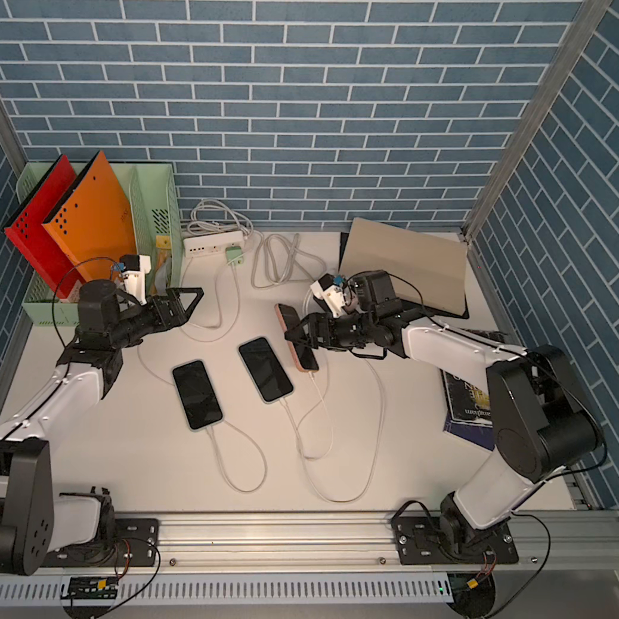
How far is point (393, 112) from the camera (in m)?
0.992
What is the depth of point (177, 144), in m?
1.056
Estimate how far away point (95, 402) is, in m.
0.616
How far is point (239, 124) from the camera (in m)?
1.016
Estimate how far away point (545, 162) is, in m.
0.977
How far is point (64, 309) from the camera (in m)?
0.986
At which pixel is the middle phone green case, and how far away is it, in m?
(256, 353), 0.998 m
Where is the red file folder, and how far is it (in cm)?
(27, 227), 84.4 cm
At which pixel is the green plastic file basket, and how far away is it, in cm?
(150, 191), 104.0 cm
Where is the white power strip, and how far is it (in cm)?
(210, 248), 114.8 cm
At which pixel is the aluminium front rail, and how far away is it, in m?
(545, 539), 0.678 m
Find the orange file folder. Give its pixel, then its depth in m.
(91, 230), 0.989 m
